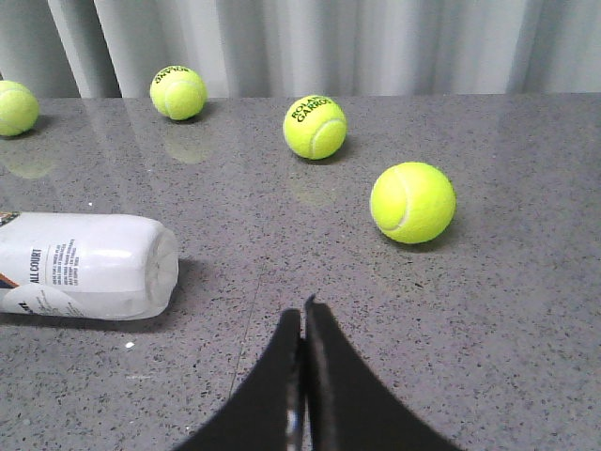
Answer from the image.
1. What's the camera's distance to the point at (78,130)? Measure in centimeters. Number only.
60.4
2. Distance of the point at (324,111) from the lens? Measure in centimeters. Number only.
47.1
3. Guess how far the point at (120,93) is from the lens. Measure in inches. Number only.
28.5
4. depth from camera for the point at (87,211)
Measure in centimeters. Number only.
45.3
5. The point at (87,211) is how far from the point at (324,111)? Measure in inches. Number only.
10.0
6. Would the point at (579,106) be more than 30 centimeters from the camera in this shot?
yes
